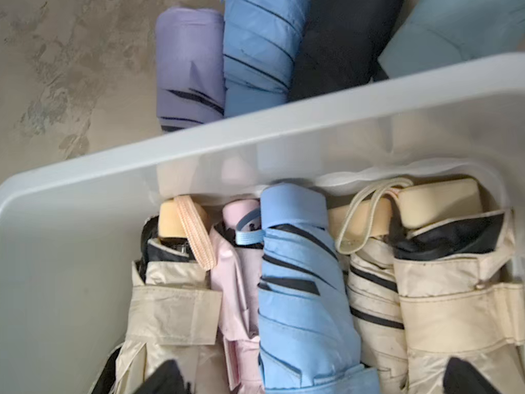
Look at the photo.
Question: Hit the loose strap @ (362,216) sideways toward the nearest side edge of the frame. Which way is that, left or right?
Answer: Right.

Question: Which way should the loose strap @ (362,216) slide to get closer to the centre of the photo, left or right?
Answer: Left.

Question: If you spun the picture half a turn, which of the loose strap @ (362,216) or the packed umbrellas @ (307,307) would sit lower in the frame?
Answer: The loose strap.

